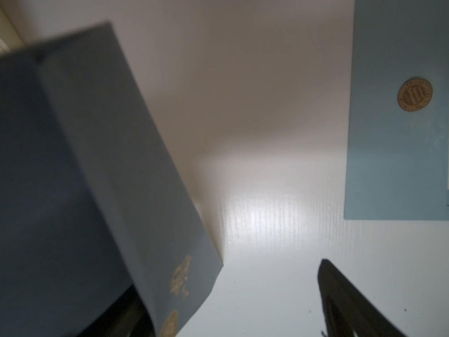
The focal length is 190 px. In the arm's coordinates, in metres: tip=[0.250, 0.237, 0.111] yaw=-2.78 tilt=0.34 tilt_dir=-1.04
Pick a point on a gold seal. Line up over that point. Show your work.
Gold seal: pixel (415, 91)
Going straight down, the gripper lands at: (246, 202)
Gap right in the picture ≈ 0.153 m
Gap up in the picture ≈ 0.103 m
Picture right, in the arm's axes = (cos(yaw), sin(yaw)) = (cos(-2.78), sin(-2.78)) = (-0.935, -0.354)
Picture up, in the arm's axes = (-sin(yaw), cos(yaw)) = (0.354, -0.935)
Move = gap right · picture right + gap up · picture up = 0.153 · (-0.935, -0.354) + 0.103 · (0.354, -0.935) = (-0.107, -0.150) m
New position = tip + move = (0.250, 0.237) + (-0.107, -0.150) = (0.143, 0.087) m
Length of the move = √((-0.107)² + (-0.150)²) = 0.184 m
Lined up already (within 0.02 m)? 0.184 ≥ 0.02, so no
